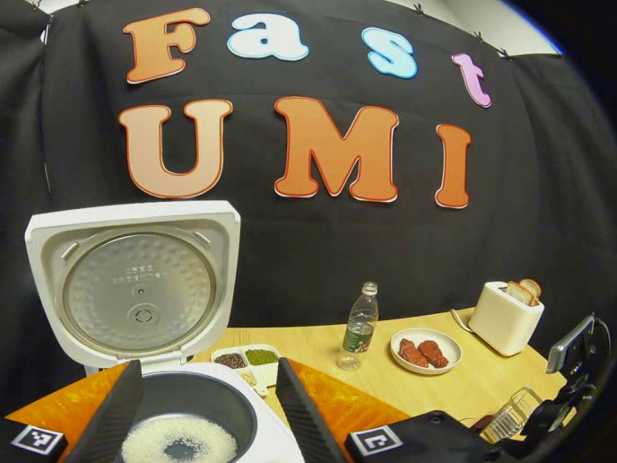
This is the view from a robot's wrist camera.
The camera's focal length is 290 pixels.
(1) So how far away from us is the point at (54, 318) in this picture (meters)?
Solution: I'd say 0.214 meters.
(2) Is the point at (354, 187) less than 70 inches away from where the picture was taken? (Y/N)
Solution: Y
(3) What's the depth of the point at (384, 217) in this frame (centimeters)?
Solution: 79.3 centimeters from the camera.
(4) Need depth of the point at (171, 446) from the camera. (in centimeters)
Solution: Estimated at 25.5 centimeters.
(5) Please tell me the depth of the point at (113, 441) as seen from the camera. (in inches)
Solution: Looks like 2.6 inches.
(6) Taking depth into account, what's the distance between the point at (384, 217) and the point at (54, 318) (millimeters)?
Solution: Best guess: 779 millimeters.
